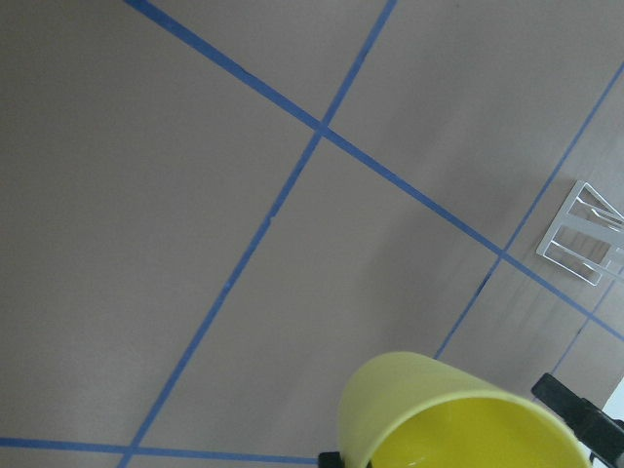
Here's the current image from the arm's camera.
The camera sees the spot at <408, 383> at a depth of 0.169 m.
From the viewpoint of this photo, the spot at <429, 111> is 0.510 m away.
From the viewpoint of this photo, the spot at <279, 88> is 0.412 m away.
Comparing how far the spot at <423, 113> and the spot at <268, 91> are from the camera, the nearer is the spot at <268, 91>.
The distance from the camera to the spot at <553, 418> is 0.180 m.
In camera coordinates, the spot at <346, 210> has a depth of 0.504 m.
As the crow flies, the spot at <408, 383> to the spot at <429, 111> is 0.405 m.
